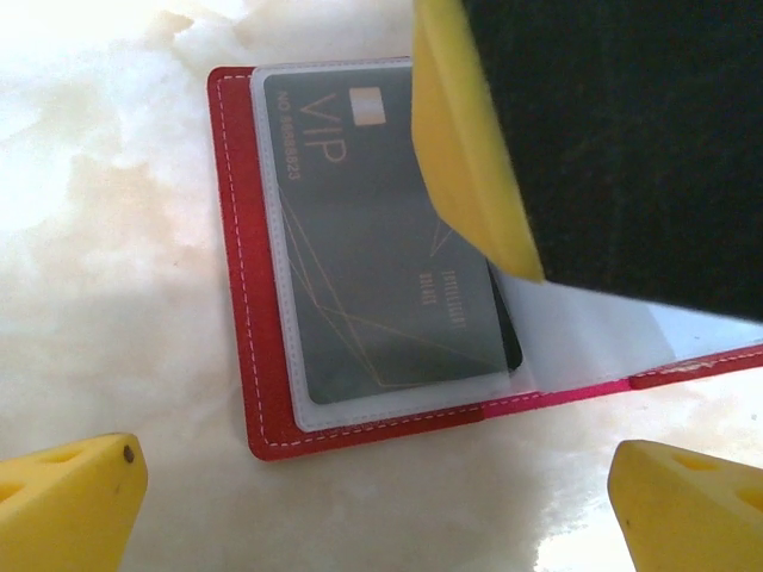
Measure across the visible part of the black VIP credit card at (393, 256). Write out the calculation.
True span ≈ 8.5 cm
Opposite edges: (360, 69), (416, 386)
Span in the image = sqrt((416 - 360)^2 + (386 - 69)^2) = 322 px
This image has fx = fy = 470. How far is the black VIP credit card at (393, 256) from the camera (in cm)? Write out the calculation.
Depth = focal length * true span / span in the image = 470 * 8.5 / 322 = 12.4 cm
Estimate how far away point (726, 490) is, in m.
0.070
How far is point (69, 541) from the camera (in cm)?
7.3
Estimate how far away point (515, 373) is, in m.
0.116
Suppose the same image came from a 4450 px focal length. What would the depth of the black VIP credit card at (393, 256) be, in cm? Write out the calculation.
Depth = focal length * true span / span in the image = 4450 * 8.5 / 322 = 117.5 cm
